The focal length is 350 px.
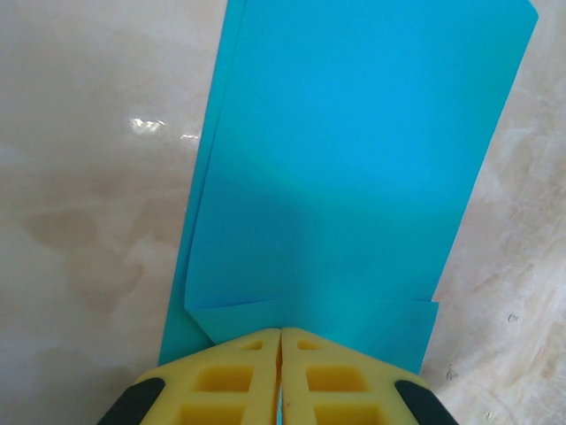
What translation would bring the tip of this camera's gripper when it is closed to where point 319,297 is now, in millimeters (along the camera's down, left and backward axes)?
(-11, -11, -5)

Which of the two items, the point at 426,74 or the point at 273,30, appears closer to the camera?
the point at 273,30

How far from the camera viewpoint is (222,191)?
2.92 inches

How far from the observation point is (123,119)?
6.1 cm

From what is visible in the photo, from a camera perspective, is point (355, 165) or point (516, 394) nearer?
point (355, 165)

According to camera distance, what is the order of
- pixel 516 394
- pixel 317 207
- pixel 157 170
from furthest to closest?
pixel 516 394
pixel 317 207
pixel 157 170

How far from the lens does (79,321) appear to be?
6.6cm

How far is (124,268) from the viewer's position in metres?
0.068

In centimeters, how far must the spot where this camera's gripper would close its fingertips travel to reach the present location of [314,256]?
2.5

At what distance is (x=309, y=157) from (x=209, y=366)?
52 mm

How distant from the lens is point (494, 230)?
0.474ft

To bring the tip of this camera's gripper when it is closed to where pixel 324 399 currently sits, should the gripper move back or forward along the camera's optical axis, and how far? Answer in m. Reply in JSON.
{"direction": "back", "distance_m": 0.036}

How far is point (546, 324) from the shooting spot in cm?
21.9

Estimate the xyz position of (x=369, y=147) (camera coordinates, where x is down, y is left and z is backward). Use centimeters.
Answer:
(-1.8, -2.5, -9.3)

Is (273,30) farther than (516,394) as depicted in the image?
No

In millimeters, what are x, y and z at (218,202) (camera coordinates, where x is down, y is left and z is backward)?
(-3, 12, -75)

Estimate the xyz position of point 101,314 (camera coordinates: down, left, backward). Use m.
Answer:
(0.020, 0.035, -0.068)

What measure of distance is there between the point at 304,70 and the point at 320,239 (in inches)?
1.67

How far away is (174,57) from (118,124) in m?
0.016

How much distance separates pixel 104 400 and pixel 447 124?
0.386 ft

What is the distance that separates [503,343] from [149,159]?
0.683 ft

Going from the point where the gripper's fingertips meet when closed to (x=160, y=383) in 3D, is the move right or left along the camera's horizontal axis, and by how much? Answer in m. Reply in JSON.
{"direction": "left", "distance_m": 0.022}

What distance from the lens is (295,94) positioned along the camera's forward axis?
0.077 metres

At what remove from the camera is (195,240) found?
74mm

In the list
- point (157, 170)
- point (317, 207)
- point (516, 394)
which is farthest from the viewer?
point (516, 394)

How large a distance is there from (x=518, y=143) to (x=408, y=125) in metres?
0.068

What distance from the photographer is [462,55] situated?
0.102 metres
